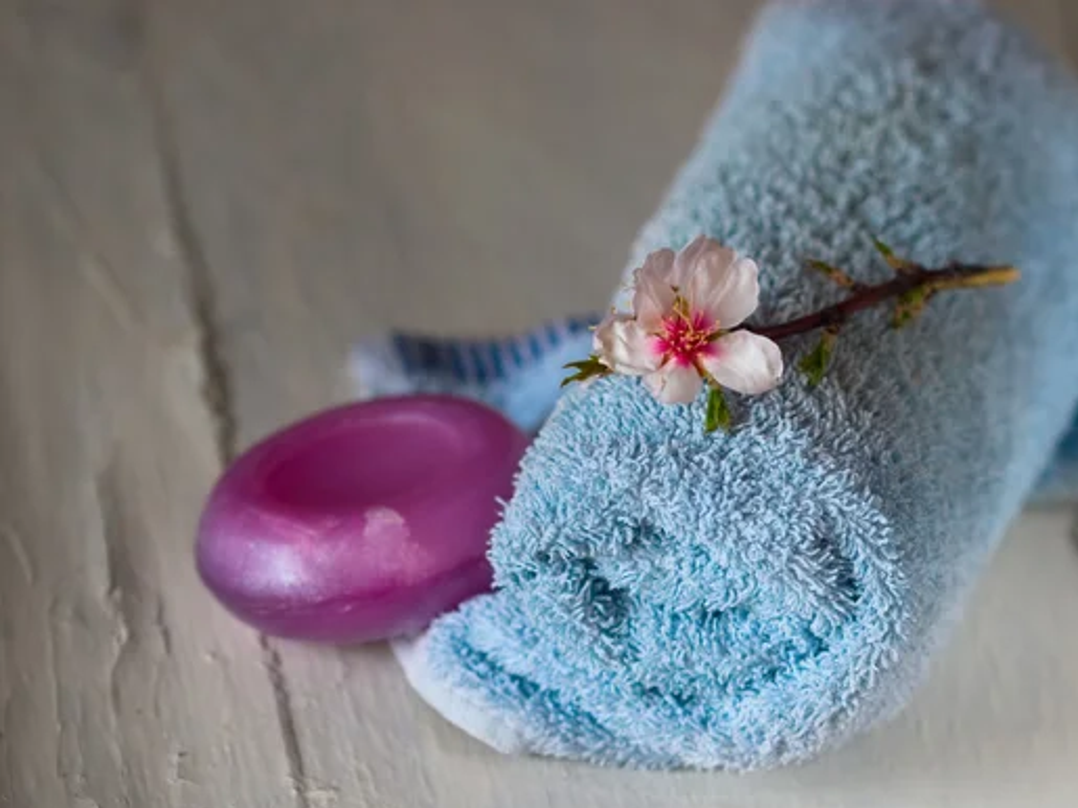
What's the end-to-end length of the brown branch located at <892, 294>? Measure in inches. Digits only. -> 2.4
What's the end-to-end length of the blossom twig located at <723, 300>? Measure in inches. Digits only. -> 3.7
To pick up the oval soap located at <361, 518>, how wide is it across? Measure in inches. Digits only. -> 2.1
